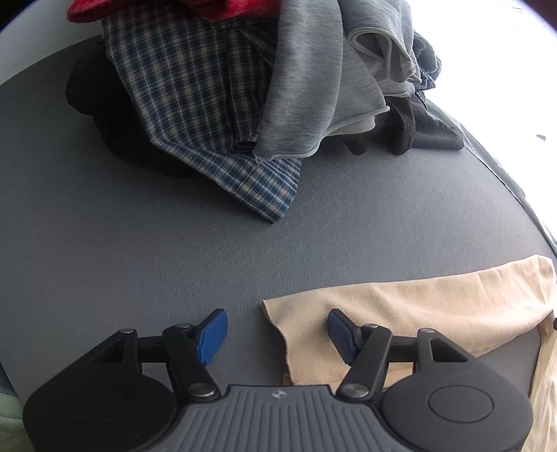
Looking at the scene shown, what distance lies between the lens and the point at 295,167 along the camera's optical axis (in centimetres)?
22.5

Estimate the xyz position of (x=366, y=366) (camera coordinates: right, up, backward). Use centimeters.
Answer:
(2.7, -3.5, -7.1)

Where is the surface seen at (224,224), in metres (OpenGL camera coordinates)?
(-0.042, 0.023, -0.201)

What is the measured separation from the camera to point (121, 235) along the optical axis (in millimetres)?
179

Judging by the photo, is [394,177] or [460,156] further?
[460,156]

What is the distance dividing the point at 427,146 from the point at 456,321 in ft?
0.96

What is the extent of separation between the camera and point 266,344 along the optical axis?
0.16m

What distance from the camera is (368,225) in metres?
0.23

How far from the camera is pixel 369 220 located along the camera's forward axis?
0.769 feet

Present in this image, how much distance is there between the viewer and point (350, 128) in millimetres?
185

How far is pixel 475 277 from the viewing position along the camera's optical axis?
0.740 feet

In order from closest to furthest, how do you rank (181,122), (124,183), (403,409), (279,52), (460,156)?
(403,409), (279,52), (181,122), (124,183), (460,156)

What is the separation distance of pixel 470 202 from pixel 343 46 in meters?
0.31

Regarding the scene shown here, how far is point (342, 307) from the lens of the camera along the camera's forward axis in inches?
6.71

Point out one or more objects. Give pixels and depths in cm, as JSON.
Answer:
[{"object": "grey sweatshirt", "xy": [306, 77], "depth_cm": 12.8}, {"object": "blue plaid shirt", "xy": [195, 104], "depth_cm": 15.3}]

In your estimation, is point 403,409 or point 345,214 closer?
point 403,409

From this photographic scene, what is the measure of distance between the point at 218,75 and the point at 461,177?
0.39m

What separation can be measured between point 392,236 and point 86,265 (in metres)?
0.27
